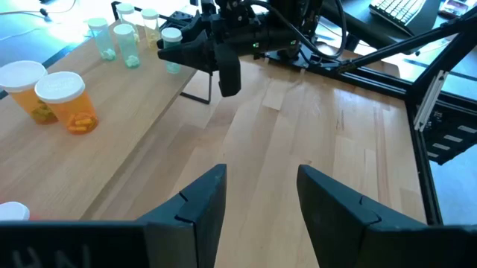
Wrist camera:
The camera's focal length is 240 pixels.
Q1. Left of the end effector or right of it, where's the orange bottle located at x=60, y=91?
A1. left

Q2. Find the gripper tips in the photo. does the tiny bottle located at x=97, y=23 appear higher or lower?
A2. higher

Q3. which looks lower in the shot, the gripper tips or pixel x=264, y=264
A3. pixel x=264, y=264

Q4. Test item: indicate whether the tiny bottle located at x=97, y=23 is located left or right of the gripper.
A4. left

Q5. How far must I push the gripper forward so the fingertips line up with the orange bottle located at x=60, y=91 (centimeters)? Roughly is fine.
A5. 15

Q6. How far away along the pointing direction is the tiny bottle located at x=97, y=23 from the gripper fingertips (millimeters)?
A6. 272

